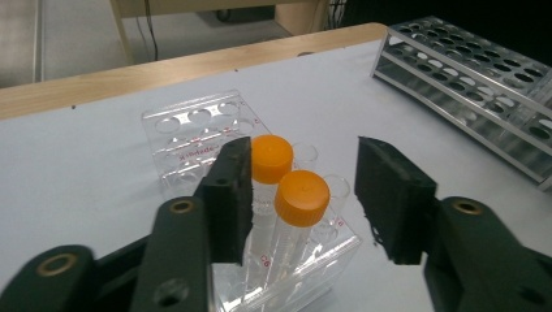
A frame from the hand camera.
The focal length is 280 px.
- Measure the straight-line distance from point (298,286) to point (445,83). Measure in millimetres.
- about 306 mm
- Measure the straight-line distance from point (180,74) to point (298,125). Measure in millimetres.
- about 203 mm
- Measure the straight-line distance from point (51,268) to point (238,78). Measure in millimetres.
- about 347 mm
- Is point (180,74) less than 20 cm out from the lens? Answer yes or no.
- no
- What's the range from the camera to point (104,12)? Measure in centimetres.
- about 208.7 cm
